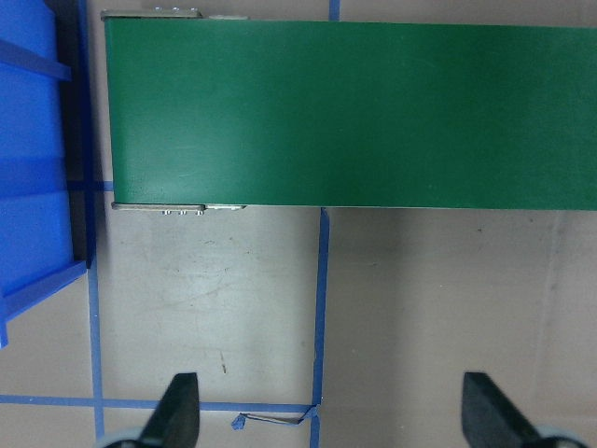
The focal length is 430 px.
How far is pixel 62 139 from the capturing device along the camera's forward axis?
1.367 feet

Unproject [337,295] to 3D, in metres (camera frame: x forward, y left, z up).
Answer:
(0.454, -0.038, -0.073)

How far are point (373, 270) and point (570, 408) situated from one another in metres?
0.274

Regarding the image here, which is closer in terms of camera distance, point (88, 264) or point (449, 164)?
point (449, 164)

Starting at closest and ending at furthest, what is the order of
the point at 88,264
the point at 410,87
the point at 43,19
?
the point at 410,87
the point at 43,19
the point at 88,264

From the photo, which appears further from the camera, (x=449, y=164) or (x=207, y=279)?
(x=207, y=279)

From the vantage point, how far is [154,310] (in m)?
0.455

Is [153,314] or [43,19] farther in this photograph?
[153,314]

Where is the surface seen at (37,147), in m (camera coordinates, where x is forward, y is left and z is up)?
(0.378, 0.230, 0.069)

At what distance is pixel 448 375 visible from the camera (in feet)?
1.542

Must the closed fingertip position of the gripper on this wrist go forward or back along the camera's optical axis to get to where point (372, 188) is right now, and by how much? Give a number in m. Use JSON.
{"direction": "forward", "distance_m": 0.207}

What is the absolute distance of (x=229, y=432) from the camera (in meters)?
0.478

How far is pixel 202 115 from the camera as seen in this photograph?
1.173ft

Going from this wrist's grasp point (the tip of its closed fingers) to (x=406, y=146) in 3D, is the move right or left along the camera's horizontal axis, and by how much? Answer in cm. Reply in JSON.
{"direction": "right", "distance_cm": 7.6}

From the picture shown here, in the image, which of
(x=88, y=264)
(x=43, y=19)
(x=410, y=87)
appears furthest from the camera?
(x=88, y=264)

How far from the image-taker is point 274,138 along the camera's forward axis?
1.186 ft

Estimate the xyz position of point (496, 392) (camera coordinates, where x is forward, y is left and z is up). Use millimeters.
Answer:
(129, -59, -50)

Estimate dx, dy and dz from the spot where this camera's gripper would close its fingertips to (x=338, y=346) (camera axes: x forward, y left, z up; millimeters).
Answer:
(303, -27, -72)

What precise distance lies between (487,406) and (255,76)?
301 mm

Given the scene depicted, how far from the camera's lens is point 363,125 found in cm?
36.1

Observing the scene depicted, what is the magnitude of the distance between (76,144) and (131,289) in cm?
15.6

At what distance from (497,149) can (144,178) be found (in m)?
0.300

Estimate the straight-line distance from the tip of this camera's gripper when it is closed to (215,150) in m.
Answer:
0.249

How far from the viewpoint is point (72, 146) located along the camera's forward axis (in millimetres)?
427

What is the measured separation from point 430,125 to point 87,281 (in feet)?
1.213

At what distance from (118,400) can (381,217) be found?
345 mm

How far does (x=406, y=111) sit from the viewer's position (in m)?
0.360
